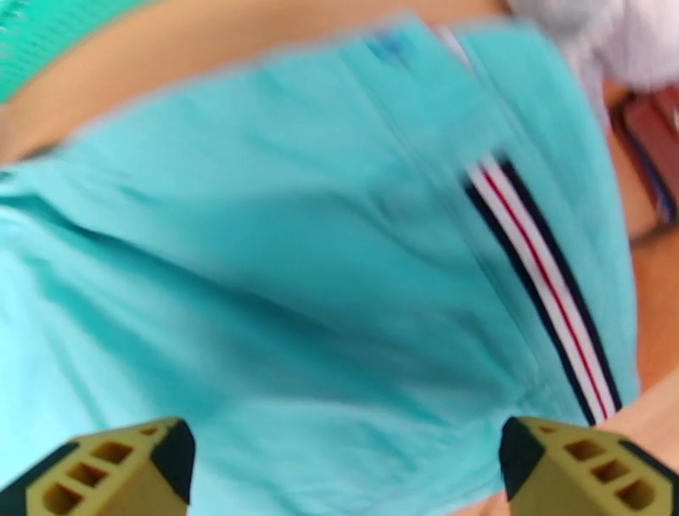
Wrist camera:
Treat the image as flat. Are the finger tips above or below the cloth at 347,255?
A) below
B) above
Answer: A
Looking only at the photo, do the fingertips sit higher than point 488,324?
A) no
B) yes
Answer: A
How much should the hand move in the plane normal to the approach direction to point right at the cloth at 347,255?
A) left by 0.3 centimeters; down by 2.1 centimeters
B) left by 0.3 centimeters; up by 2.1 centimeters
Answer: B
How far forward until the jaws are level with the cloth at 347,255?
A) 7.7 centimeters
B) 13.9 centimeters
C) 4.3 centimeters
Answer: A
